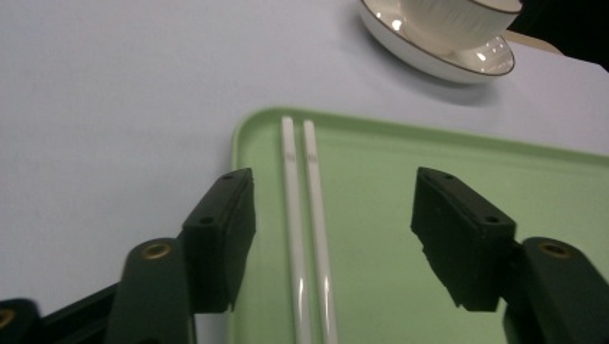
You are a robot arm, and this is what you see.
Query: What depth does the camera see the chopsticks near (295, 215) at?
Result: ~0.159 metres
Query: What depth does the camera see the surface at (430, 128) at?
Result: ~0.225 metres
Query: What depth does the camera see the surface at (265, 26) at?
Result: ~0.270 metres
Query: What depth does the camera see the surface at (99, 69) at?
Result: ~0.185 metres
